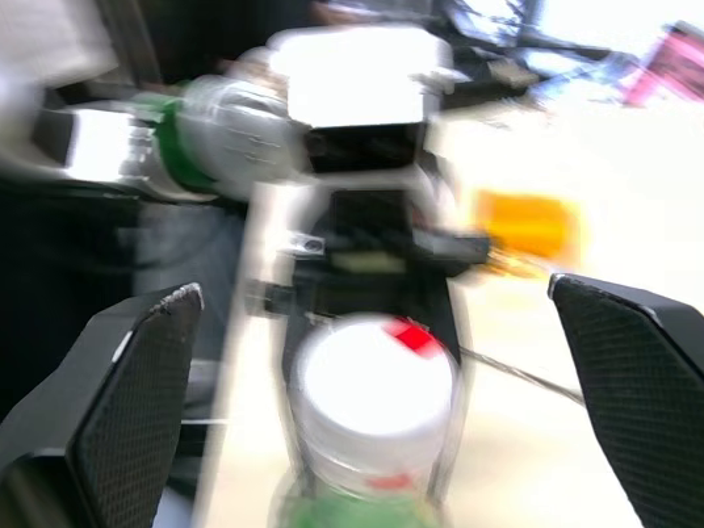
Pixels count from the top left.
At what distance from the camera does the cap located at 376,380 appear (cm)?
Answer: That's 10.2cm.
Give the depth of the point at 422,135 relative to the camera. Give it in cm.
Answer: It's 15.8cm away.
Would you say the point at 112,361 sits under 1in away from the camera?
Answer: no
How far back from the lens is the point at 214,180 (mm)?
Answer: I'd say 293mm.
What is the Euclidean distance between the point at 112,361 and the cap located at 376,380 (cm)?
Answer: Roughly 5.3cm.
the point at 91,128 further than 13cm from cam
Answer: yes
